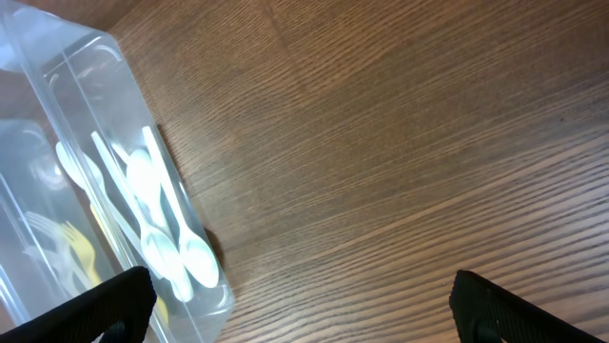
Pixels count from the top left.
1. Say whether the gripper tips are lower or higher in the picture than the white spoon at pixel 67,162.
In the picture, the gripper tips appear lower than the white spoon at pixel 67,162.
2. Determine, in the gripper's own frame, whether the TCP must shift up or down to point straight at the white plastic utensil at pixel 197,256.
Go down.
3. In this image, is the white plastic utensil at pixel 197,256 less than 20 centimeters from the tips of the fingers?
No
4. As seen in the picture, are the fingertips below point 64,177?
Yes.
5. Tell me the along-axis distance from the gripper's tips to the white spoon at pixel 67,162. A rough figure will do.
Looks like 23 centimeters.
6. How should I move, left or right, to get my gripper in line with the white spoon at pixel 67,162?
Easy: left.
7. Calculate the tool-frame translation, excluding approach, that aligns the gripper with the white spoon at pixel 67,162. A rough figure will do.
Go 25 centimeters left and 6 centimeters down.
